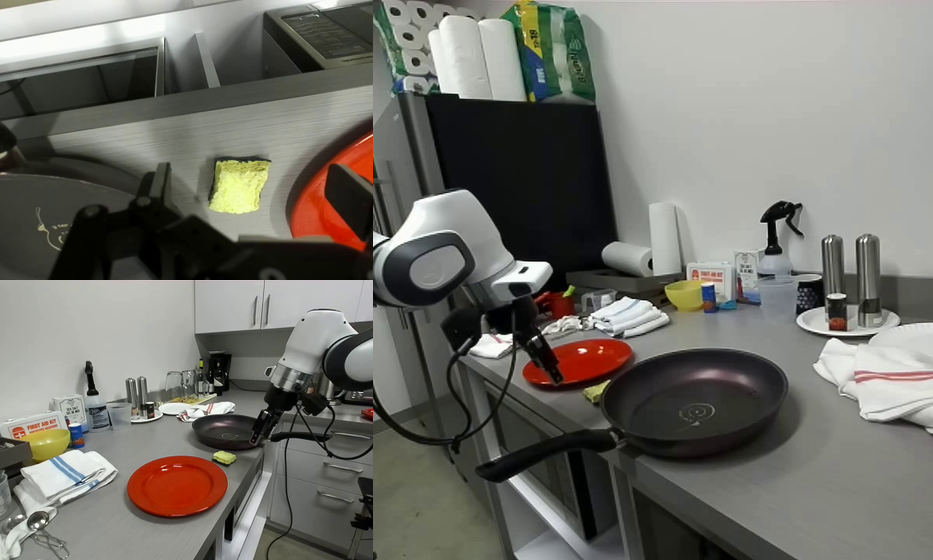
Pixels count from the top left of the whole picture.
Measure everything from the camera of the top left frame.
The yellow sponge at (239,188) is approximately 5.0 cm in width.
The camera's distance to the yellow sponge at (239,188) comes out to 28.1 cm.
